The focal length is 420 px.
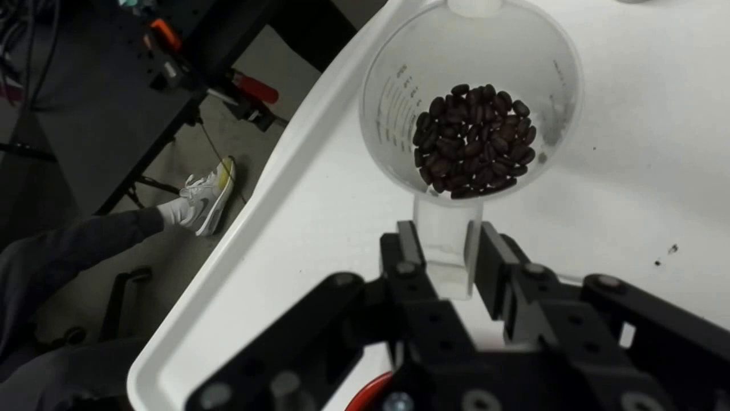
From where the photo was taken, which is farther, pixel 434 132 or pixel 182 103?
pixel 182 103

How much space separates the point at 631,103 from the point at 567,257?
120mm

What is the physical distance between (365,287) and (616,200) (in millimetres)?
255

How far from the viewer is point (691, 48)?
0.289m

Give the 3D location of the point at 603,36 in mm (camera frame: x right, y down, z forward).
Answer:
(178, -127, 313)

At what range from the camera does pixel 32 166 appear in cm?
204.9

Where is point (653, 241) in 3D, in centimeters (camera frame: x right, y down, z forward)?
(19.9, 2.5, 28.9)

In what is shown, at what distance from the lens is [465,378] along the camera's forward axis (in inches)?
3.07

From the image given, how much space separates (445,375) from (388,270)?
5.4cm

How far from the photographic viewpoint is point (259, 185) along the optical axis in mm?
422

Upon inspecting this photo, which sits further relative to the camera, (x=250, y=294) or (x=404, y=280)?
(x=250, y=294)

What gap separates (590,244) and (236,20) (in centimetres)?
36.0

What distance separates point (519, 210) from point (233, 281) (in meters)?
0.290

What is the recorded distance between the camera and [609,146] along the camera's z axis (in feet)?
0.999

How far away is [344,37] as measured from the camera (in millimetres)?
572

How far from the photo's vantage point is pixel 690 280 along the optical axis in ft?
0.916

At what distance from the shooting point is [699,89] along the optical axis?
286mm

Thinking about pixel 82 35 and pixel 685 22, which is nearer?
pixel 685 22

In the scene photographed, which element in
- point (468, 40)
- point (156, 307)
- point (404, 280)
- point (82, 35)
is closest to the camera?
point (404, 280)

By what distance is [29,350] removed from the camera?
114.4cm

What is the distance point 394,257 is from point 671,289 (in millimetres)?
243

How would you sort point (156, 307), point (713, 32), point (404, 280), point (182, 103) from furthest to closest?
point (156, 307), point (182, 103), point (713, 32), point (404, 280)

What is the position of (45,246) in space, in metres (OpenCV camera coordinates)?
(-0.852, 0.108, 1.116)
